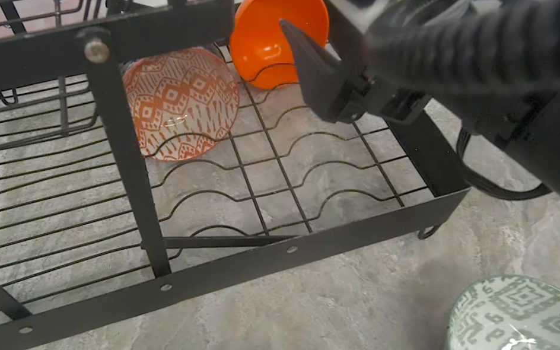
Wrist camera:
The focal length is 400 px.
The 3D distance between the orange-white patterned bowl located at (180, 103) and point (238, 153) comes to 7.7 cm.
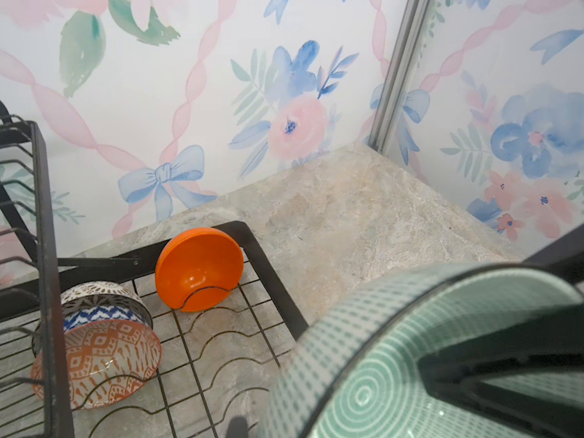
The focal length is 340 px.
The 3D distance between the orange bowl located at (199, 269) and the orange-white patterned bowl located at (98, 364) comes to 15.1 cm.
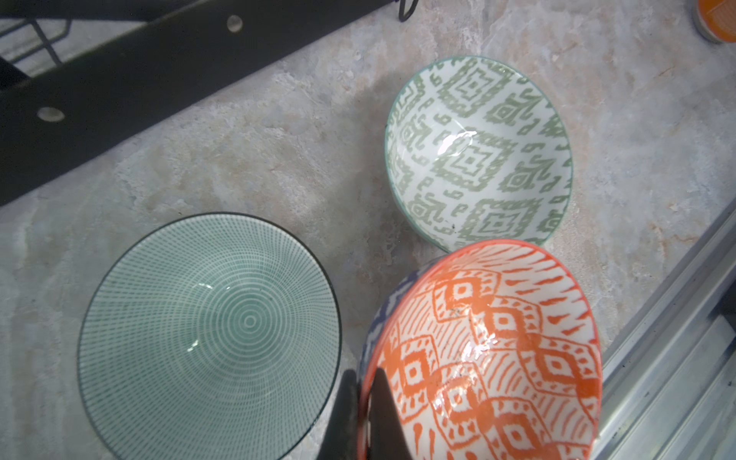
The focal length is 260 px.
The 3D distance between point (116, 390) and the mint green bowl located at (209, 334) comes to 4.6 cm.
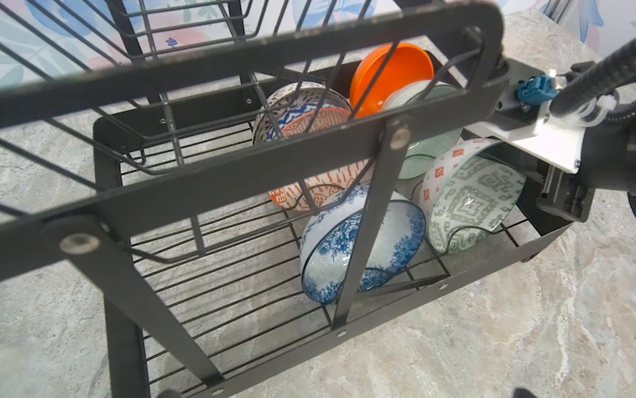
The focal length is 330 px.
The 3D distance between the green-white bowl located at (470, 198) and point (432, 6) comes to 29.6 cm.
